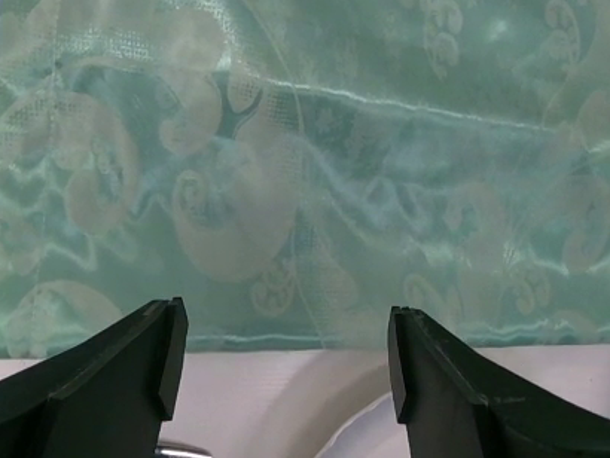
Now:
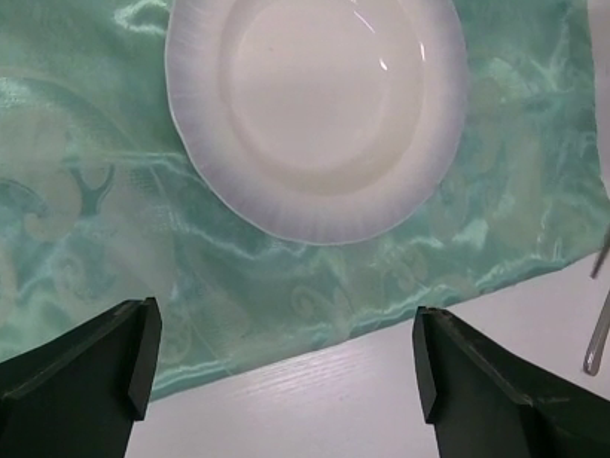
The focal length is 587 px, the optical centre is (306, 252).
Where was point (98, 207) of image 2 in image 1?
[235, 131]
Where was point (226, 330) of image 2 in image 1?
[329, 299]
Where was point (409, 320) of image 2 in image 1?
[516, 348]
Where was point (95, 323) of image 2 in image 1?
on the gripper
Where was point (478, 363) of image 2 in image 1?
on the gripper
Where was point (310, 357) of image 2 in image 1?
hidden
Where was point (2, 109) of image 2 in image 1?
[174, 5]
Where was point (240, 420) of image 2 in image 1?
[315, 401]
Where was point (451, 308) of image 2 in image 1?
[563, 348]
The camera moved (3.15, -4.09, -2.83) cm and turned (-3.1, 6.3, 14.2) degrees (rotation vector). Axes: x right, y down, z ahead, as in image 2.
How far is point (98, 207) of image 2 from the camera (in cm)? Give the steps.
Same point in image 1: (235, 131)
Lens distortion: small
Without the rotation = (235, 131) rotated by (3.1, -6.3, -14.2) degrees = (135, 125)
Parallax in y = 125 - 207 = -82 px
Pixels from centre = 125 - 252 = -127 px
Depth = (focal length * move down - pixels from centre * move ahead) / parallax = (587 * (-4.09) - (-127) * (-2.83)) / (-82) = (-2400.83 - 359.41) / (-82) = -2760.24 / (-82) = 33.7 cm
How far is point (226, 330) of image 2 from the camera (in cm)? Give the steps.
Same point in image 1: (329, 299)
Lens distortion: small
Without the rotation = (329, 299) rotated by (3.1, -6.3, -14.2) degrees = (272, 268)
Parallax in y = 268 - 330 = -62 px
Pixels from centre = 268 - 252 = 16 px
Depth = (focal length * move down - pixels from centre * move ahead) / parallax = (587 * (-4.09) - 16 * (-2.83)) / (-62) = (-2400.83 - (-45.28)) / (-62) = -2355.55 / (-62) = 38.0 cm
